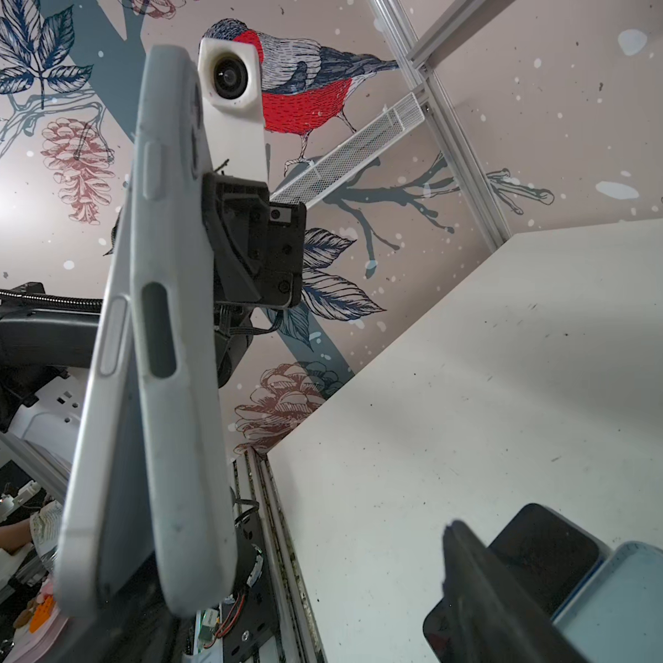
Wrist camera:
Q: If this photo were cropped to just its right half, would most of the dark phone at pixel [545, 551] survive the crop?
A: yes
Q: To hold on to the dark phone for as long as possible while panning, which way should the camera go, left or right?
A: right
